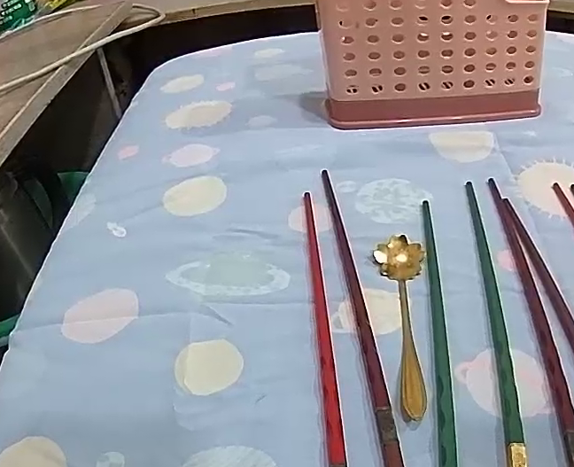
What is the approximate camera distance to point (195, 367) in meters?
0.267

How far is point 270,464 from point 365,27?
316mm

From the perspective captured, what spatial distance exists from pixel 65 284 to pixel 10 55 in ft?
1.378

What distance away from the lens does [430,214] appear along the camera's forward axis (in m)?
0.340

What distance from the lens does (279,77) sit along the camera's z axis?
547 mm

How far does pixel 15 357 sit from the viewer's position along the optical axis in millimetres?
289

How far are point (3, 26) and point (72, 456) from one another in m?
0.783

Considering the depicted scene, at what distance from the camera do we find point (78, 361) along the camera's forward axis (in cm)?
28.0

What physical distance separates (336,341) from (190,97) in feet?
1.151

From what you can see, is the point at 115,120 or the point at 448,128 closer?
the point at 448,128

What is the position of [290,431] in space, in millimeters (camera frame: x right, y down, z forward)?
(2, 87, 231)

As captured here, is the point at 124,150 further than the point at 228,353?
Yes

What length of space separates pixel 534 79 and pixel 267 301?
0.308 m

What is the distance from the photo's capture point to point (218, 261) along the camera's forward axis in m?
0.328

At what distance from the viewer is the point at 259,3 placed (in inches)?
27.44

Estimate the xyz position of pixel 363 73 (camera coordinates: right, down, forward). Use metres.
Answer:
(0.059, -0.128, 0.416)

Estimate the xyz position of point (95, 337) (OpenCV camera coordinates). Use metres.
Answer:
(-0.109, 0.056, 0.292)

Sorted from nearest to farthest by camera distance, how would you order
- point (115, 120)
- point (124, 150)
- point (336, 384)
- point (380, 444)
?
point (380, 444) → point (336, 384) → point (124, 150) → point (115, 120)

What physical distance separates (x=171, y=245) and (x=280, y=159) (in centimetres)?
11.5

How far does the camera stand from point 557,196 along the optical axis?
1.129 ft

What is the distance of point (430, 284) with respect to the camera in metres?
0.293

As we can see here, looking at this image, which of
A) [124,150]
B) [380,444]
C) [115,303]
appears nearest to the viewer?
[380,444]

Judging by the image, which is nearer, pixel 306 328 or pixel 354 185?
pixel 306 328
